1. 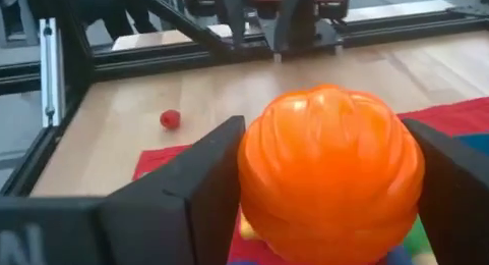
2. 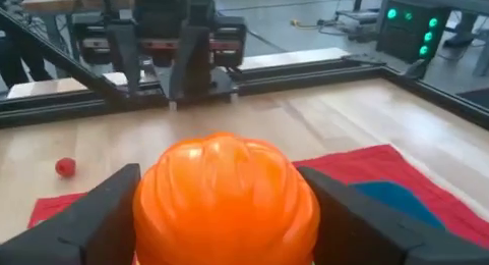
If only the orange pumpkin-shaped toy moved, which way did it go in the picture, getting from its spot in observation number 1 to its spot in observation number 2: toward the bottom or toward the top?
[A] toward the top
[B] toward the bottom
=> B
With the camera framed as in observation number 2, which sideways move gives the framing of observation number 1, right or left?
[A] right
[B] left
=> B
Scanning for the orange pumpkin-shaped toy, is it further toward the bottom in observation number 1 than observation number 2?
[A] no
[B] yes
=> A
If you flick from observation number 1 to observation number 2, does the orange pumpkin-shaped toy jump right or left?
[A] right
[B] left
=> B
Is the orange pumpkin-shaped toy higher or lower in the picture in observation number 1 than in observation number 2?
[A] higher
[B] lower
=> A
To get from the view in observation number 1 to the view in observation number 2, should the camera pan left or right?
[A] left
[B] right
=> B
